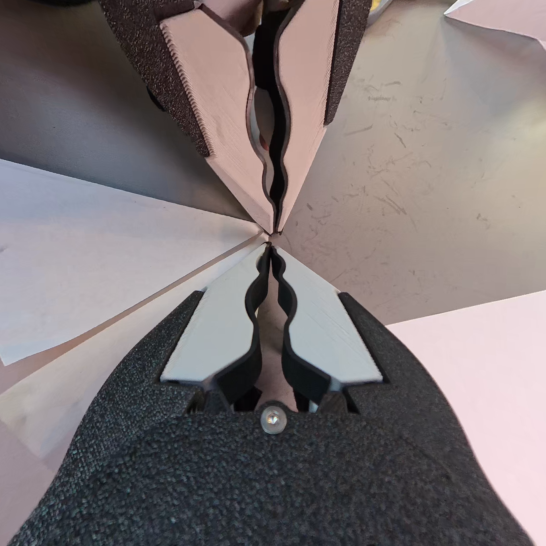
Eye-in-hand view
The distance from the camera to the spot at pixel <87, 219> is 13.0 centimetres.
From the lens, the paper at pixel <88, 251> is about 13.0 centimetres away.
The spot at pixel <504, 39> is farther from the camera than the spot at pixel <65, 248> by 10.6 centimetres.
